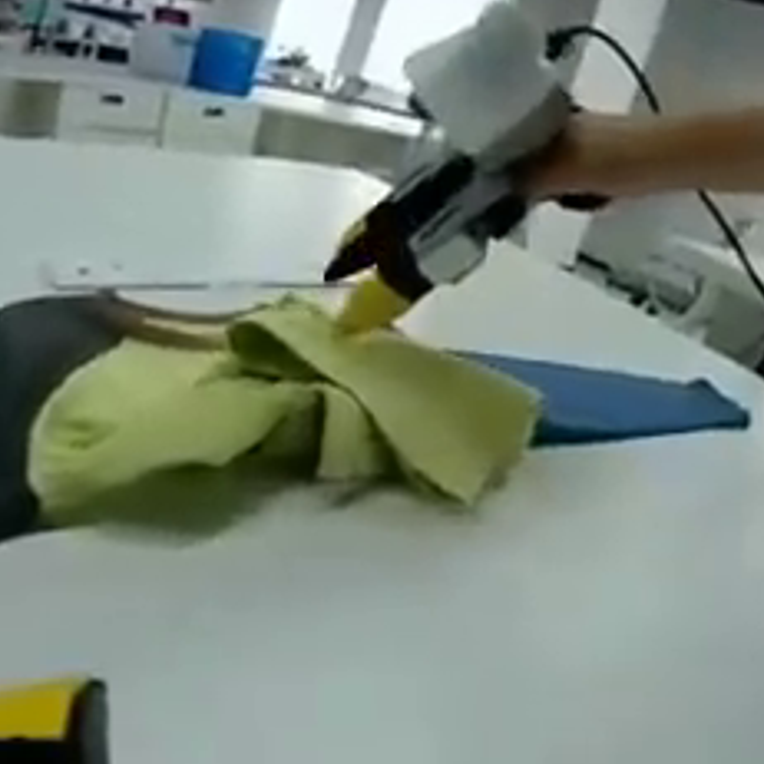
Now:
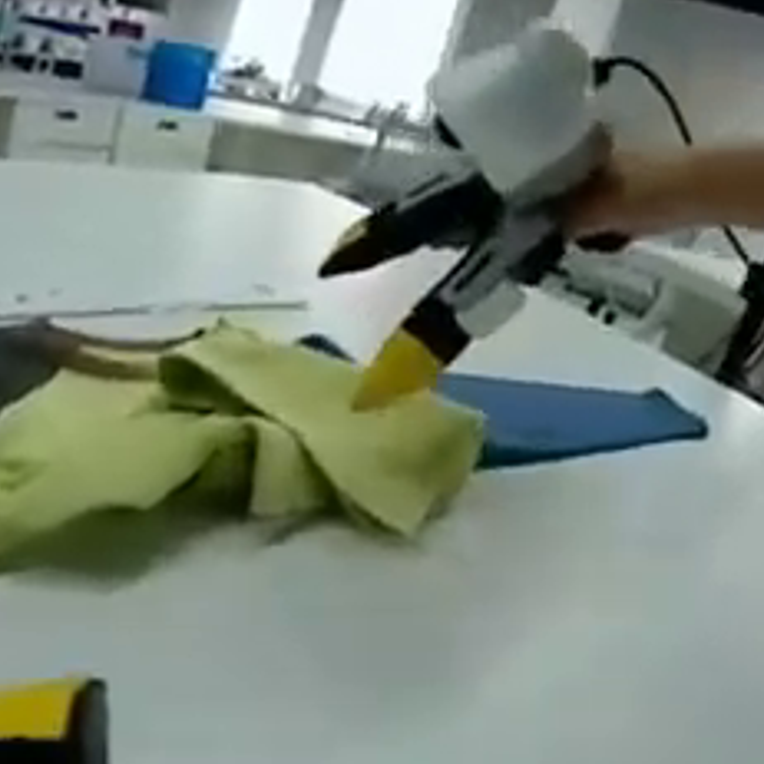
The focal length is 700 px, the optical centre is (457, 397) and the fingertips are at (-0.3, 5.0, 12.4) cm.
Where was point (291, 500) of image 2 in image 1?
[354, 466]
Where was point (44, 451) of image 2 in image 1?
[114, 413]
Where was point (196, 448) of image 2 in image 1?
[265, 412]
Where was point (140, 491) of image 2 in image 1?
[212, 450]
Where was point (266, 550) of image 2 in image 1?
[330, 513]
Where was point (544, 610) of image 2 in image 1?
[594, 582]
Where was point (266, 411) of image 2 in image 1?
[333, 379]
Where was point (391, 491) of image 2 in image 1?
[451, 460]
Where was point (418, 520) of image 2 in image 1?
[476, 489]
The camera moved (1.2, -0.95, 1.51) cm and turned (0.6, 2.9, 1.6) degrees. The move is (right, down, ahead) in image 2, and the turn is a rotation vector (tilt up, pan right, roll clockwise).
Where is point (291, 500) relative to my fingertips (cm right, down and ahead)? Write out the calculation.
Match in image 1: (354, 466)
Lens distortion: too large to triangulate
Depth ≈ 32.0 cm
Right of the camera ≈ -7.8 cm
Down from the camera ≈ 4.9 cm
From the fingertips = (right, down, depth) - fingertips = (-7.8, 4.9, 32.0) - (-0.3, 5.0, 12.4) = (-7.5, -0.1, 19.6) cm
Is that point where the fingertips would close? no
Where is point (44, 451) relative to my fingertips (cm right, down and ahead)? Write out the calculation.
Match in image 1: (114, 413)
Lens distortion: too large to triangulate
Depth ≈ 29.2 cm
Right of the camera ≈ -19.7 cm
Down from the camera ≈ 2.6 cm
From the fingertips = (right, down, depth) - fingertips = (-19.7, 2.6, 29.2) - (-0.3, 5.0, 12.4) = (-19.4, -2.4, 16.8) cm
Is that point where the fingertips would close? no
